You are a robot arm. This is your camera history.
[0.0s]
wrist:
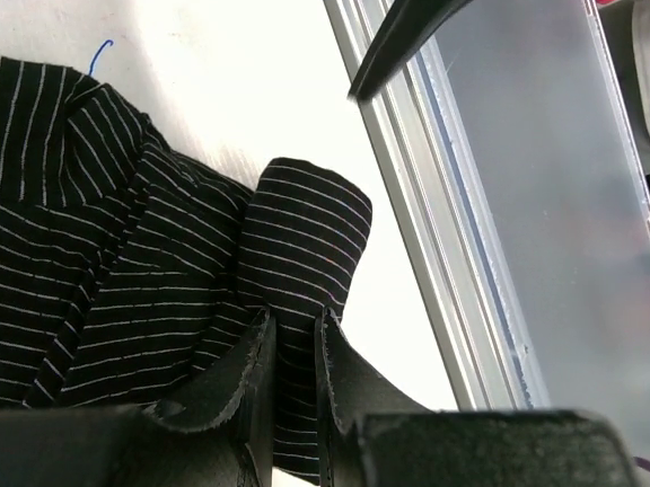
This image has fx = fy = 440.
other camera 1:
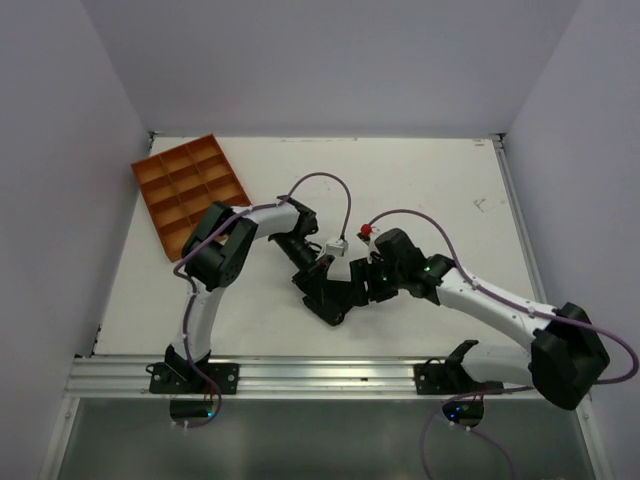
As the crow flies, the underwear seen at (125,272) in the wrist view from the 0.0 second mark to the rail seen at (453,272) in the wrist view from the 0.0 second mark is 20.0 centimetres.
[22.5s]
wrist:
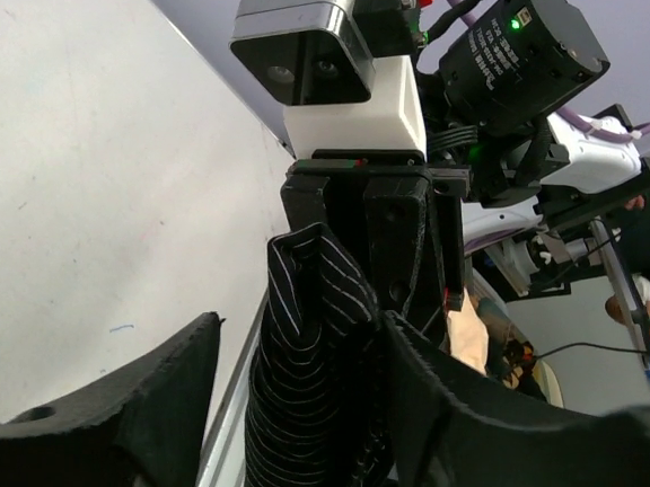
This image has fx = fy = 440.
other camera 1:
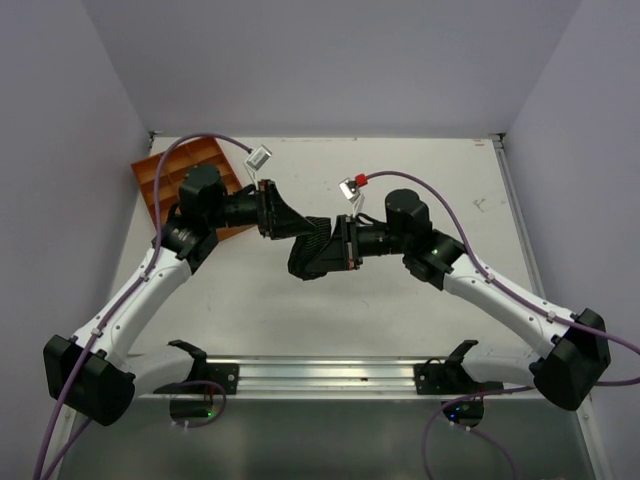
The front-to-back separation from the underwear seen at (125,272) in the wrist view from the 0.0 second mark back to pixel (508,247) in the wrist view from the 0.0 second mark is 18.8 centimetres.
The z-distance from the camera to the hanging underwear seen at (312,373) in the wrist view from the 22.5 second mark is 13.1 centimetres.
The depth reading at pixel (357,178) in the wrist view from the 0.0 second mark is 23.7 centimetres.
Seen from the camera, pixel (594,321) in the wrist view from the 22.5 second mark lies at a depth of 243.3 centimetres.
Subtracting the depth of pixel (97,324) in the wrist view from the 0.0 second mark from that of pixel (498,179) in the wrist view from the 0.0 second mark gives 20.4 centimetres.
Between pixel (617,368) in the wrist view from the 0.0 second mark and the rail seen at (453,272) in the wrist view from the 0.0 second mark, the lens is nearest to the rail seen at (453,272) in the wrist view from the 0.0 second mark.
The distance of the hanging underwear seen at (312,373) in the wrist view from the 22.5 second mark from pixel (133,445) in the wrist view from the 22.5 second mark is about 6.2 centimetres.
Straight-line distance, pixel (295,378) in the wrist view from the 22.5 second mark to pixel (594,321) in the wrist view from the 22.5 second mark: 278.1 centimetres.
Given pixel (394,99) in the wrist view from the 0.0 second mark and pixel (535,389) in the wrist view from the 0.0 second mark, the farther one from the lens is pixel (535,389) in the wrist view from the 0.0 second mark.
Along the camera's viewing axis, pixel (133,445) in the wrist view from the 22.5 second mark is 7.7 centimetres out.
